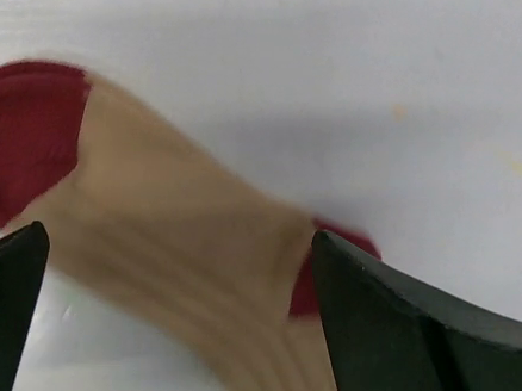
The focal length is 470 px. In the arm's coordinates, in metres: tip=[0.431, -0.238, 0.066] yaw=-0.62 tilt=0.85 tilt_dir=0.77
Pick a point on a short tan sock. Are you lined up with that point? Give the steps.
Short tan sock: pixel (148, 222)
Spot straight below the gripper: (160, 220)
Offset right in the picture ≈ -0.004 m
Offset up in the picture ≈ -0.001 m
Picture right, in the arm's axes = (cos(yaw), sin(yaw)) = (cos(-0.62), sin(-0.62)) = (0.814, -0.581)
Picture up, in the arm's axes = (-sin(yaw), cos(yaw)) = (0.581, 0.814)
Move = offset right × picture right + offset up × picture up = -0.004 × (0.814, -0.581) + (-0.001) × (0.581, 0.814) = (-0.004, 0.002) m
Target = tip + move = (0.431, -0.238) + (-0.004, 0.002) = (0.427, -0.236) m
Length of the move = √((-0.004)² + 0.002²) = 0.004 m
Lined up (within 0.02 m)? 0.004 < 0.02, so yes
